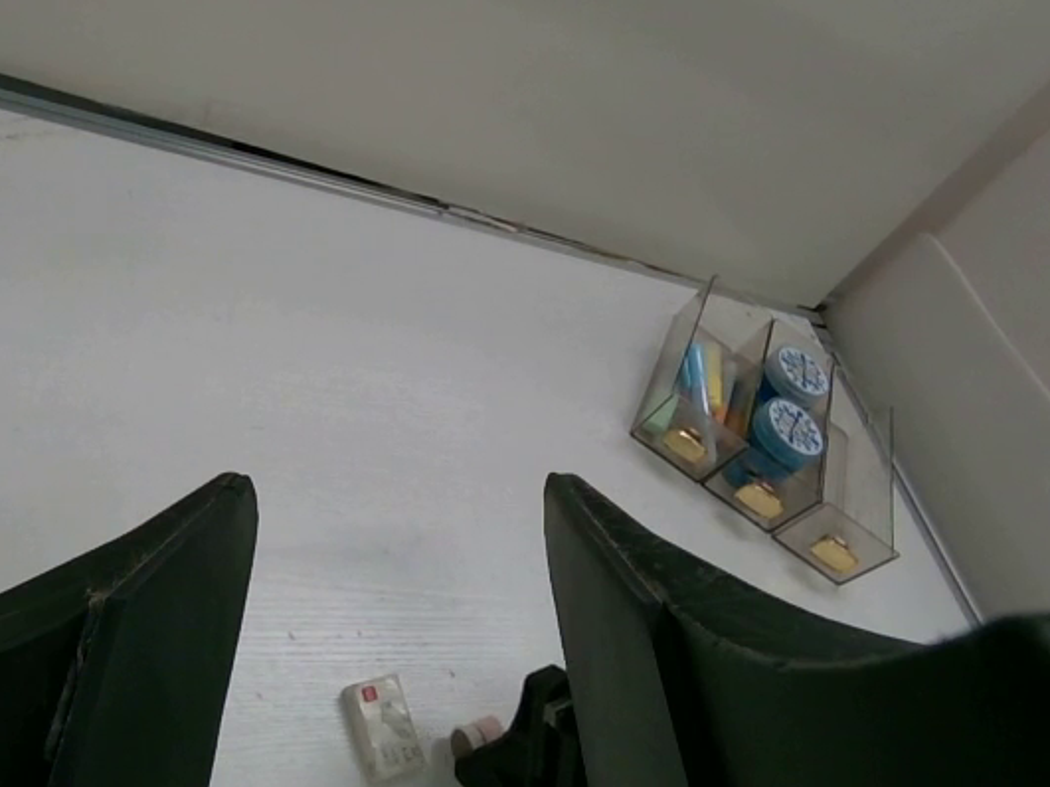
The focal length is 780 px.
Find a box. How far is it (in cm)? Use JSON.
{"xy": [386, 728], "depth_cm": 43.7}
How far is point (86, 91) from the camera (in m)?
0.651
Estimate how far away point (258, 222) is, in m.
0.656
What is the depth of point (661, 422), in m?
0.687
